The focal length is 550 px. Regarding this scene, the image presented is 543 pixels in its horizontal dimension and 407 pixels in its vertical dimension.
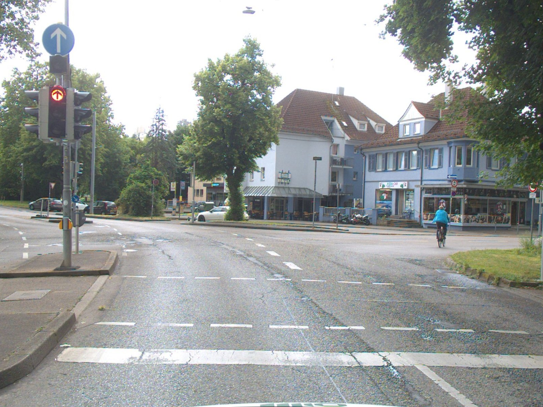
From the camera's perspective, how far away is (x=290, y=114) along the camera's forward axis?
196ft

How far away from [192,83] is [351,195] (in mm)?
30156

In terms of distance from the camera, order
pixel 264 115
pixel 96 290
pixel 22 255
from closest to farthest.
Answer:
pixel 96 290 < pixel 22 255 < pixel 264 115

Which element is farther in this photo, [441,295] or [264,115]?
[264,115]

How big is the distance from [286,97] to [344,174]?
1133 centimetres

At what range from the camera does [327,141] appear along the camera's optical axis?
58.8 metres

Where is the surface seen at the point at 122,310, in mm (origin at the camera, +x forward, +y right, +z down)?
(7507, -2035, 1388)

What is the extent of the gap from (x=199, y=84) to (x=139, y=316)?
101 feet

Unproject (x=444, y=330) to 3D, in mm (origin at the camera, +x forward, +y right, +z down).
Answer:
(6792, 2149, 1501)

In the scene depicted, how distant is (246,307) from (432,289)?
4254mm

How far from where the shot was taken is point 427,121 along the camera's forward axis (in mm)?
48503

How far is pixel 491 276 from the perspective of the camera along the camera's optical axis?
11901 millimetres

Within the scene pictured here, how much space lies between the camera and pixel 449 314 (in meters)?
7.84

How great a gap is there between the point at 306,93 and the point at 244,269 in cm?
5390

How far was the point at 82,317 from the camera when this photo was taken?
6857mm

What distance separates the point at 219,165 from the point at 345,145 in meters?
26.5

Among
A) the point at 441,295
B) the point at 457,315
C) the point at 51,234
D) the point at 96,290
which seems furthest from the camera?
the point at 51,234

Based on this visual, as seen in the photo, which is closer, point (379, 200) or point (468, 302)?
point (468, 302)

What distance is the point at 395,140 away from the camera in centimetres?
5136

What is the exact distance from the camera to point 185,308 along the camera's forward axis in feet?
25.1

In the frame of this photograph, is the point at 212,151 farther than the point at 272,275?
Yes

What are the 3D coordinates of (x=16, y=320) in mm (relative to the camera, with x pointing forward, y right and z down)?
(6088, -2822, 1233)

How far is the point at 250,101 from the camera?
122ft
